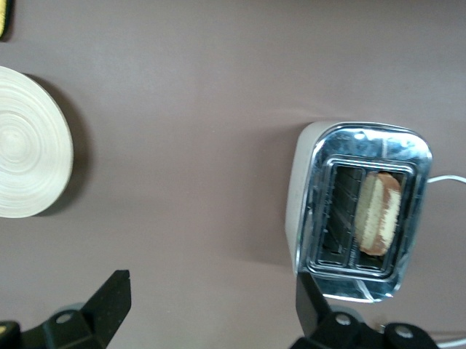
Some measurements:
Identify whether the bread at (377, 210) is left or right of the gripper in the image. The bread at (377, 210)? right.
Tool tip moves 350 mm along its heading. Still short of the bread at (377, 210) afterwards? nope
